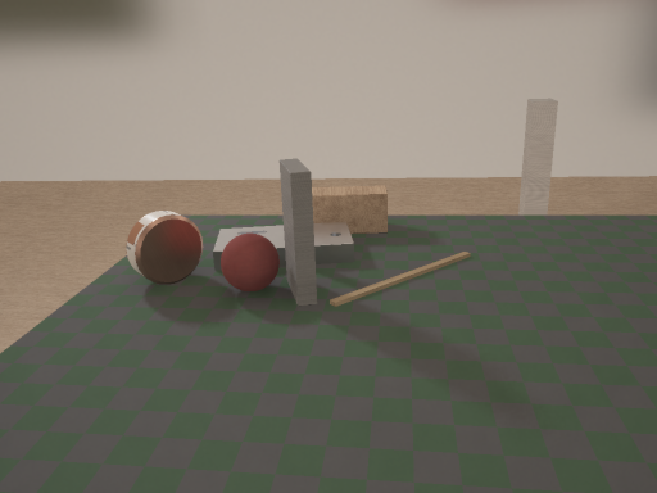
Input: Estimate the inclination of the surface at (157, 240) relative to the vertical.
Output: 0 deg
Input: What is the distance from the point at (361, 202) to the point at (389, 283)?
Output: 20.2 cm
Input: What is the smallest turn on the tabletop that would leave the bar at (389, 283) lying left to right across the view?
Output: 38 deg
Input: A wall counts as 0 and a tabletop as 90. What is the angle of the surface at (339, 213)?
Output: 0 deg
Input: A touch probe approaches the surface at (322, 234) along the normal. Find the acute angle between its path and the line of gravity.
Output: 0 deg
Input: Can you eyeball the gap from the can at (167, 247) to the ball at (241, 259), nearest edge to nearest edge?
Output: 4.7 cm
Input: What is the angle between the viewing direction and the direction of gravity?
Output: 70 deg
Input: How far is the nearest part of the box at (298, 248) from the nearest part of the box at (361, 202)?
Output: 16.7 cm
